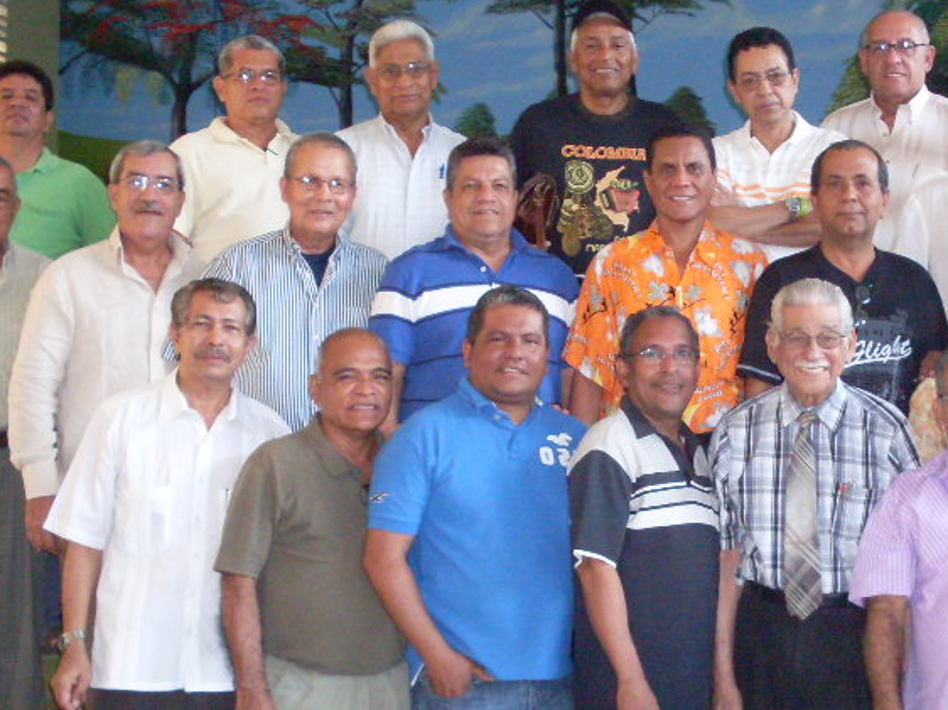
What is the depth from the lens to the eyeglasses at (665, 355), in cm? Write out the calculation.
Opposite edges: (620, 355), (699, 356)
Real span parallel to the image plane ≈ 16.6 cm
Span in the image = √((699 − 620)² + (356 − 355)²) = 79 px
Focal length ≈ 1890 px
Distance = focal length × real span ÷ span in the image = 1890 × 16.6 ÷ 79 = 397.1 cm
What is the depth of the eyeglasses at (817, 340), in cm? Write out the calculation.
Opposite edges: (771, 336), (854, 340)
Real span parallel to the image plane ≈ 17.9 cm
Span in the image = √((854 − 771)² + (340 − 336)²) = 83 px
Distance = focal length × real span ÷ span in the image = 1890 × 17.9 ÷ 83 = 407.6 cm
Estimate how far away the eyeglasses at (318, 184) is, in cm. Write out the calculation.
Opposite edges: (290, 179), (354, 188)
Real span parallel to the image plane ≈ 15.9 cm
Span in the image = √((354 − 290)² + (188 − 179)²) = 65 px
Distance = focal length × real span ÷ span in the image = 1890 × 15.9 ÷ 65 = 462.3 cm
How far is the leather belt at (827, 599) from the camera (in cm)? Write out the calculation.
Opposite edges: (741, 588), (849, 597)
Real span parallel to the image plane ≈ 23.8 cm
Span in the image = √((849 − 741)² + (597 − 588)²) = 108 px
Distance = focal length × real span ÷ span in the image = 1890 × 23.8 ÷ 108 = 416.5 cm
